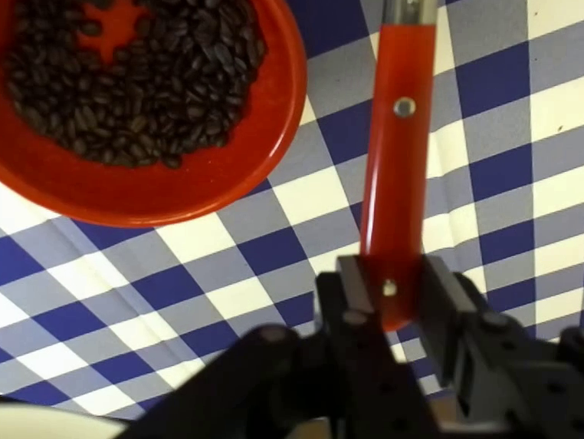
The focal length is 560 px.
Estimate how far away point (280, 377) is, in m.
0.107
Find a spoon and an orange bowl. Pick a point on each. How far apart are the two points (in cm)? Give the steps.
Spoon: pixel (396, 153), depth ≈ 15.4 cm
Orange bowl: pixel (101, 193), depth ≈ 30.9 cm
Offset across the image ≈ 13.1 cm
Depth offset = 30.9 - 15.4 = 15.5 cm
Straight-line distance = √(offset across the image² + depth offset²) = √(13.1² + 15.5²) = 20.3 cm
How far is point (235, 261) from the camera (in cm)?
43.3
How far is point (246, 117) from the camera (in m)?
0.307
